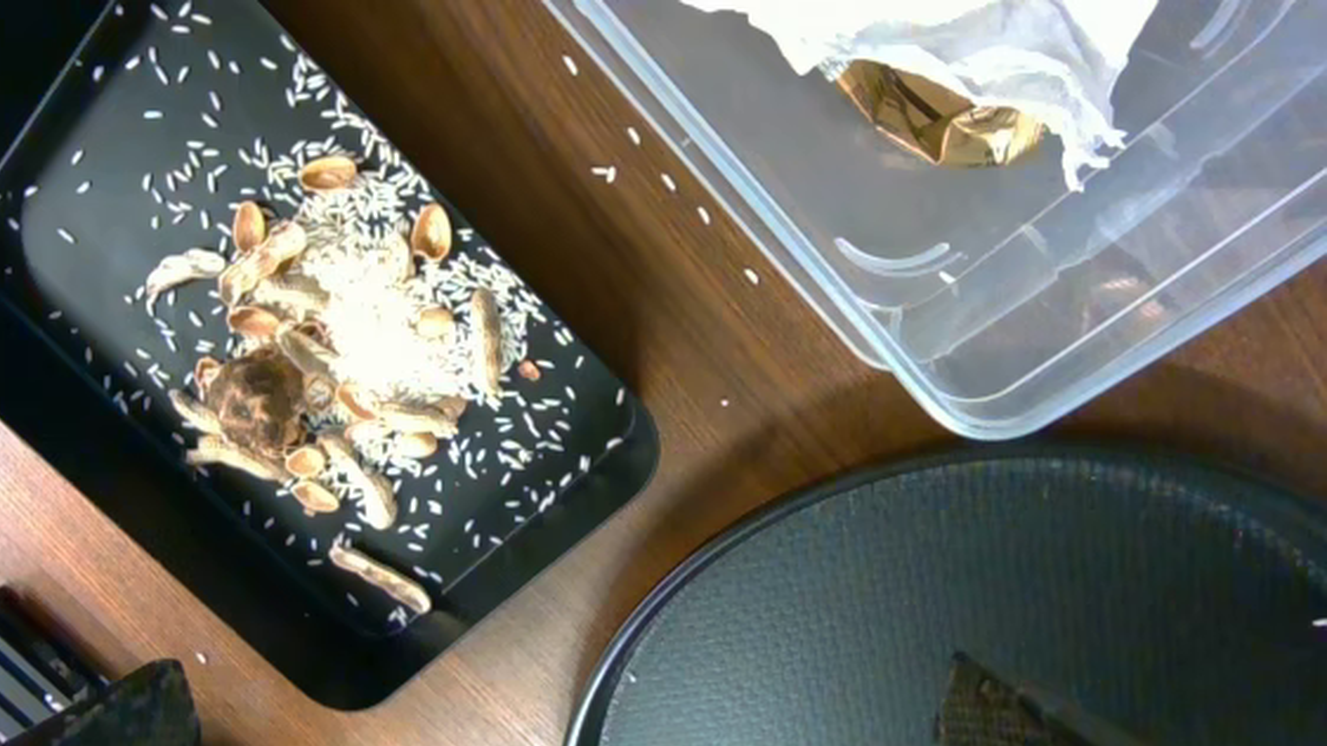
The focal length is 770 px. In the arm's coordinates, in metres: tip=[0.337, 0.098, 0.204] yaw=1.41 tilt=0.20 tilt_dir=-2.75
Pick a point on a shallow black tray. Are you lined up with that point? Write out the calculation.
Shallow black tray: at (1, 296)
Going straight down, the gripper lands at: (632, 360)
Gap right in the picture: about -0.266 m
Gap up in the picture: about 0.019 m
Picture right, in the arm's axes = (cos(yaw), sin(yaw)) = (cos(1.41), sin(1.41)) = (0.160, 0.987)
Picture up, in the arm's axes = (-sin(yaw), cos(yaw)) = (-0.987, 0.160)
Move = gap right * picture right + gap up * picture up = -0.266 * (0.160, 0.987) + 0.019 * (-0.987, 0.160) = (-0.061, -0.260) m
New position = tip + move = (0.337, 0.098) + (-0.061, -0.260) = (0.276, -0.162) m
Length of the move = sqrt((-0.061)^2 + (-0.260)^2) = 0.267 m
Lined up (within 0.02 m)? 0.267 >= 0.02, so no
